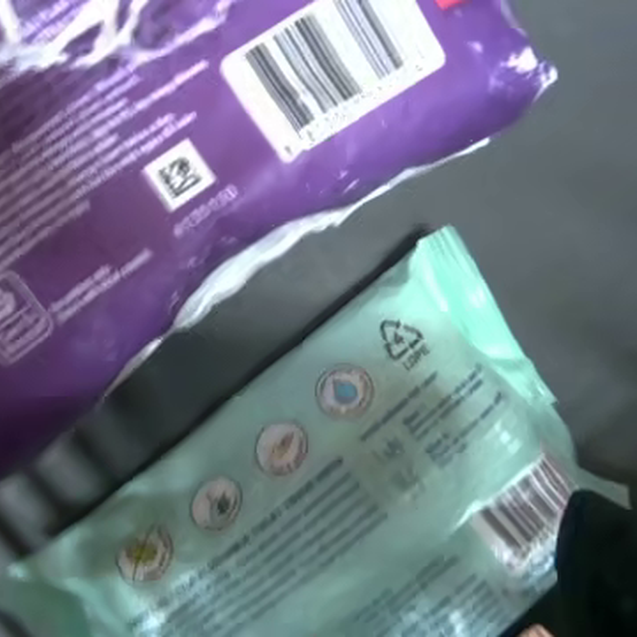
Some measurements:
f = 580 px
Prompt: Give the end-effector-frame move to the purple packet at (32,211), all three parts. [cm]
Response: Shift 3.2 cm left, 4.9 cm up and 1.4 cm forward.

